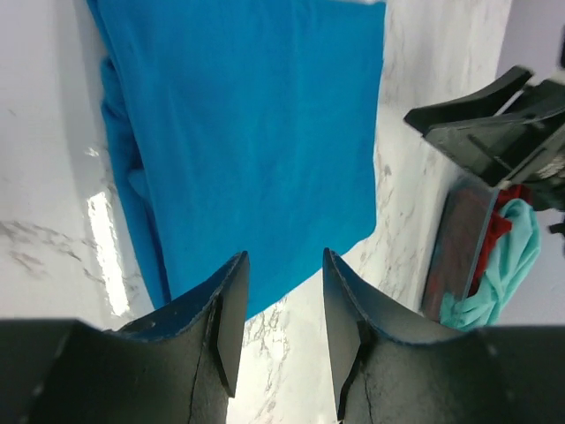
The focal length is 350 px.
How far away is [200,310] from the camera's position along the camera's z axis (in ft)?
0.273

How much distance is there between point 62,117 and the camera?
6.03 inches

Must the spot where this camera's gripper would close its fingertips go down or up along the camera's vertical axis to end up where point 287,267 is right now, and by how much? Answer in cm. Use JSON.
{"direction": "down", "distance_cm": 2.3}

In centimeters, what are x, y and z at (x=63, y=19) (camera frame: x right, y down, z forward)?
(-9.5, -8.2, 14.4)

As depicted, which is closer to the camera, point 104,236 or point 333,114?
point 104,236

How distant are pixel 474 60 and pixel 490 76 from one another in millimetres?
112

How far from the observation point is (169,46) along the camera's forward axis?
0.560ft

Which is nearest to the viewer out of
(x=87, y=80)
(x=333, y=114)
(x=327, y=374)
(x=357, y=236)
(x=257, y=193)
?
(x=87, y=80)

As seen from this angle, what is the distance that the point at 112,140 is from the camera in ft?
0.555

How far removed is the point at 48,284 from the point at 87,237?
0.093ft

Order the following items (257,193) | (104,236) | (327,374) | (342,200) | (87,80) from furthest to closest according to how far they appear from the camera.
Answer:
(327,374) > (342,200) > (257,193) > (104,236) > (87,80)

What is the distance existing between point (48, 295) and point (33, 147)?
7.3cm

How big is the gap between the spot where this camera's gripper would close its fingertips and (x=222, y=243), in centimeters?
8.2

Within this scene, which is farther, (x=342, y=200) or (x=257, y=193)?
(x=342, y=200)

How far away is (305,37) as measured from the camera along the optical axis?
23.6 centimetres

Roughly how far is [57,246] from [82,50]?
91mm

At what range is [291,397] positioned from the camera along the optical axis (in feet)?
1.263

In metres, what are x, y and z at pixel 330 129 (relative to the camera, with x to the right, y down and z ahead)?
(0.035, -0.068, 0.280)

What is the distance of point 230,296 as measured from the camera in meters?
0.103

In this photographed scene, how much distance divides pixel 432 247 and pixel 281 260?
452mm

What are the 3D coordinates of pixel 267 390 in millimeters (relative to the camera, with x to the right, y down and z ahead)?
(-20, 176, 343)

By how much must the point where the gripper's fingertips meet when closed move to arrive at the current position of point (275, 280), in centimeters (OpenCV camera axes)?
(-0.7, 3.2, 11.5)

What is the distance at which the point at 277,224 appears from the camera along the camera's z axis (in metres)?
0.257

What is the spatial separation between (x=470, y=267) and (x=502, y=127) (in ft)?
1.118

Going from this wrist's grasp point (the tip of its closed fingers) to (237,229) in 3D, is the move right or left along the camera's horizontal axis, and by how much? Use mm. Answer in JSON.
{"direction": "left", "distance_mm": 32}

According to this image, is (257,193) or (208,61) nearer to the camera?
(208,61)

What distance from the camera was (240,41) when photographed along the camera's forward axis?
200 mm
